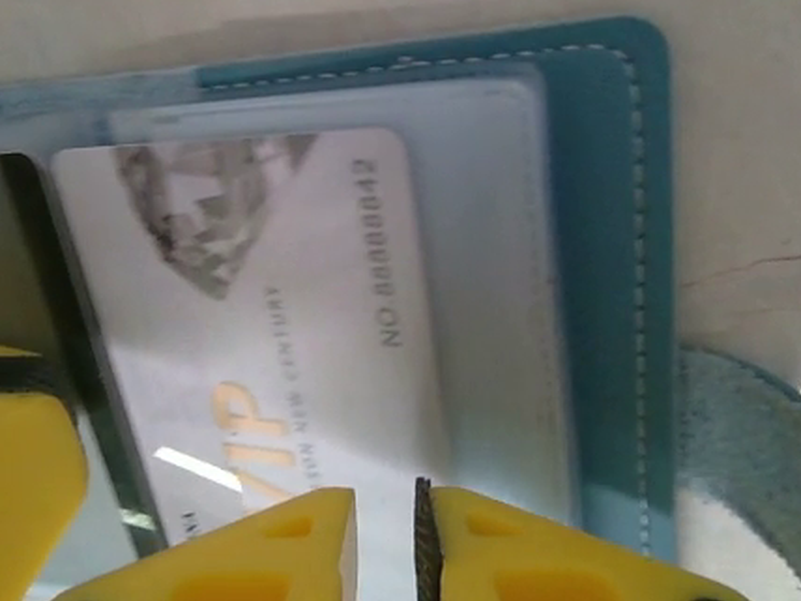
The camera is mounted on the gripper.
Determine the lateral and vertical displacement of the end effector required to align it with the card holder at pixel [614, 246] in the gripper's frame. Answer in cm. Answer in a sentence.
To line the gripper up with the card holder at pixel [614, 246] in its own frame, it should move 2.7 cm right and 3.3 cm up.

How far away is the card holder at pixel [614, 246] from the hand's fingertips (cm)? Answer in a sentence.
From the fingertips, the distance to the card holder at pixel [614, 246] comes to 4.5 cm.

